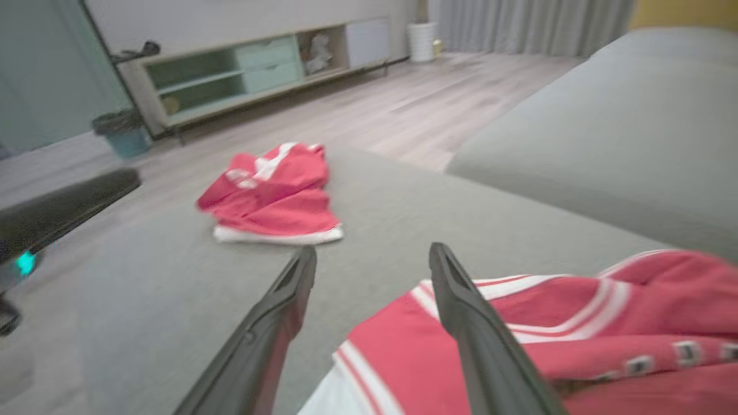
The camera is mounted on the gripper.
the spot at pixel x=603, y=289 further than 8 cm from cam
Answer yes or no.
Yes.

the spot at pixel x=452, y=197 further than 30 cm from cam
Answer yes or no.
Yes.

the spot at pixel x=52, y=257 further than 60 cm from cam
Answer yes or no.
Yes.

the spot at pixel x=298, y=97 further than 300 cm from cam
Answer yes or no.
No.

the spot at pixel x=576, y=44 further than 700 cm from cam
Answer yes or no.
No.

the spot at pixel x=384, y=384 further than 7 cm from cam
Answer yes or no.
Yes.

